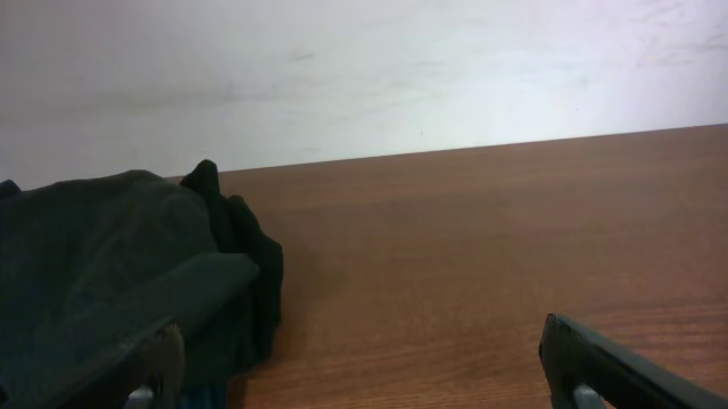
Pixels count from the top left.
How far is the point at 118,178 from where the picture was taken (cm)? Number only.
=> 36.5
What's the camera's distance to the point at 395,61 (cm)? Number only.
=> 55.9
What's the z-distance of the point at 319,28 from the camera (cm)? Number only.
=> 52.8
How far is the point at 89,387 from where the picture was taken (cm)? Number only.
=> 6.3
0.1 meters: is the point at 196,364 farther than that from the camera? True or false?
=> true
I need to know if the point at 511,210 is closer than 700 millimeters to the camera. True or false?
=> true
